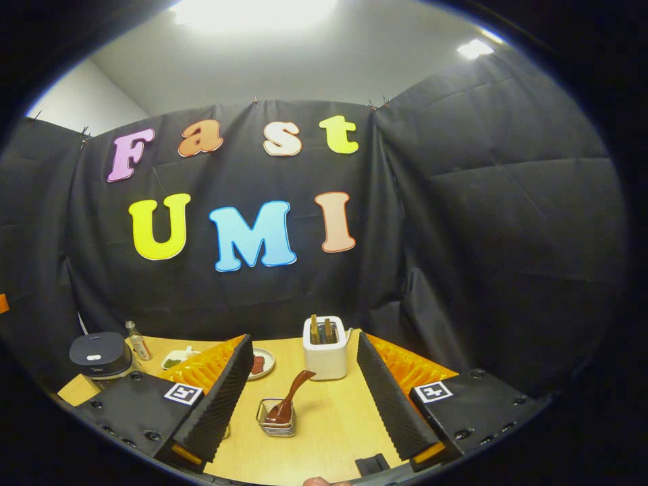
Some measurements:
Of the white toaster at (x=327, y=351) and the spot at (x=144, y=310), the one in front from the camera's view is the white toaster at (x=327, y=351).
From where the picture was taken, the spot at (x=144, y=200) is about seven hundred thirty-four millimetres away.
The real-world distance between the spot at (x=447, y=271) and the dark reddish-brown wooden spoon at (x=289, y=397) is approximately seven hundred ninety-two millimetres.
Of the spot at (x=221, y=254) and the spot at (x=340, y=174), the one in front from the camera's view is the spot at (x=221, y=254).
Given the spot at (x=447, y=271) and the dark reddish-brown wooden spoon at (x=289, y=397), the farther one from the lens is the spot at (x=447, y=271).
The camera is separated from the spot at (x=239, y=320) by eight hundred fifty-seven millimetres.
